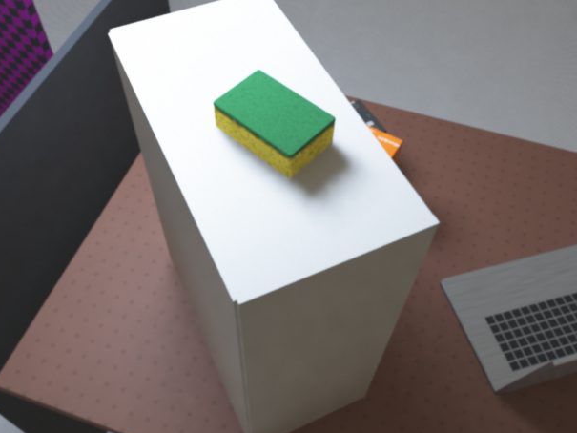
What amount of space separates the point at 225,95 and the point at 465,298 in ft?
2.379

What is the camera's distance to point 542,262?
3.920 ft

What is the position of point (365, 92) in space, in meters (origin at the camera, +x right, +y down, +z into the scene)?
(0.369, -0.592, 2.781)

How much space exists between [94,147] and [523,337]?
38.44 inches

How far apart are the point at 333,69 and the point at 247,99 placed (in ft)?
7.684

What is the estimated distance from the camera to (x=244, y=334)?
58.4cm

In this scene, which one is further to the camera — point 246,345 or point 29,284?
point 29,284

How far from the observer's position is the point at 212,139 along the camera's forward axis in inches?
25.21

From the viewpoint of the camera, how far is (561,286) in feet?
3.818

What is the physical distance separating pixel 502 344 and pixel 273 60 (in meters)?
0.707

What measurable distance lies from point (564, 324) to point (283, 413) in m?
0.592

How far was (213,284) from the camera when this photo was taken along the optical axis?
0.633 meters

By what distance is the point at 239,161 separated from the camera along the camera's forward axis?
0.623 meters

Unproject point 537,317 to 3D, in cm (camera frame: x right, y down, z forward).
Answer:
(48.1, 19.4, 112.2)

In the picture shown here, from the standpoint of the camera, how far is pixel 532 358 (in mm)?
1074

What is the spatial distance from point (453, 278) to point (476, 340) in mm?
135

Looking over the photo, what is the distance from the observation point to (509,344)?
42.83 inches

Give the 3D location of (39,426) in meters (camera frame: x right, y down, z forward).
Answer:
(-0.609, 0.513, 1.395)

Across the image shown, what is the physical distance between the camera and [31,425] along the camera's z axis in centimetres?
135.7
